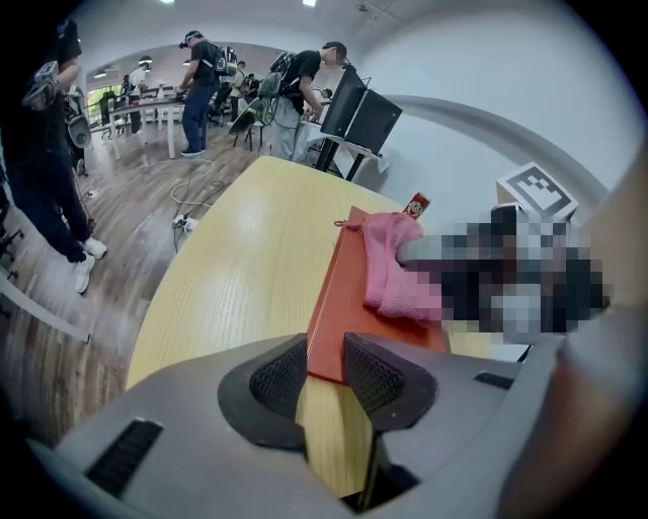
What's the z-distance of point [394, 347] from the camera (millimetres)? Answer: Roughly 83 mm
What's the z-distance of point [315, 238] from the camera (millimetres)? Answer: Roughly 225 mm
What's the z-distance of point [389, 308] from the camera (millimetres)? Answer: Roughly 135 mm
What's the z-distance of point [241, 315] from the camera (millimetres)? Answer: Roughly 124 mm
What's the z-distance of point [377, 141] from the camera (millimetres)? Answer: Roughly 1127 mm
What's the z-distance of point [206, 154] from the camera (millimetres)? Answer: Roughly 1583 mm
